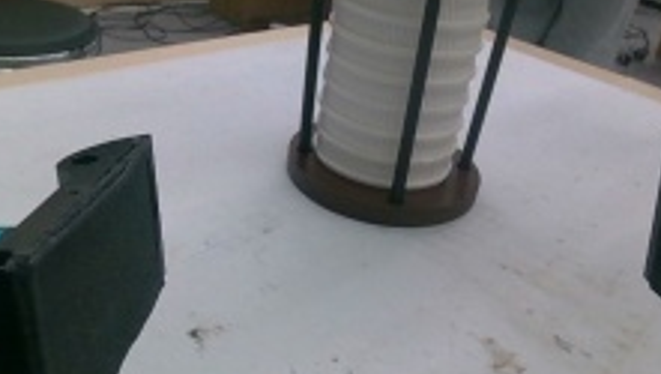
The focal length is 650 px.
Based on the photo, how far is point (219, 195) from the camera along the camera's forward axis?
32.8cm

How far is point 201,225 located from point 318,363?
0.098 m

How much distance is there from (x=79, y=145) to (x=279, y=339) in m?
0.177

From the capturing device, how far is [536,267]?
31.0 cm

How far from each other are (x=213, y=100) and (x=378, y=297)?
21.2cm

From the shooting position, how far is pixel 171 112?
16.01 inches

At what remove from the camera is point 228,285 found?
0.879 feet

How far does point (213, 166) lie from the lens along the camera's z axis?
0.354 meters

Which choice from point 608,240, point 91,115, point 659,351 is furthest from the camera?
point 91,115

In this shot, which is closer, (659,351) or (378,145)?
(659,351)

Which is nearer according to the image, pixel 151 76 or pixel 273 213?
pixel 273 213

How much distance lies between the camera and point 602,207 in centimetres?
37.2

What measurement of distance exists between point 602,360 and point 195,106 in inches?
11.01

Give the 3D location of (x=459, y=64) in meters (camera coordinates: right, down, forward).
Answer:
(0.061, -0.059, 0.307)

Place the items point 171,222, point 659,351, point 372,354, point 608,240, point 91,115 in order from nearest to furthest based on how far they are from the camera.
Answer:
point 372,354 < point 659,351 < point 171,222 < point 608,240 < point 91,115

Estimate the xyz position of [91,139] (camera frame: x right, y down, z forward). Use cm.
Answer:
(-13.2, -2.7, 36.1)

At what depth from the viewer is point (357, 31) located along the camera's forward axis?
11.96 inches

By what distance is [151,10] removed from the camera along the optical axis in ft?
9.123

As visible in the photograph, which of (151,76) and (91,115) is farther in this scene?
(151,76)

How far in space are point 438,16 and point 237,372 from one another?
0.166 m

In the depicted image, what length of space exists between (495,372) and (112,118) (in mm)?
263

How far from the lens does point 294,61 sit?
52.0cm

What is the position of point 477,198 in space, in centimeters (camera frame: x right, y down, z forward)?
(8.2, 0.6, 36.1)
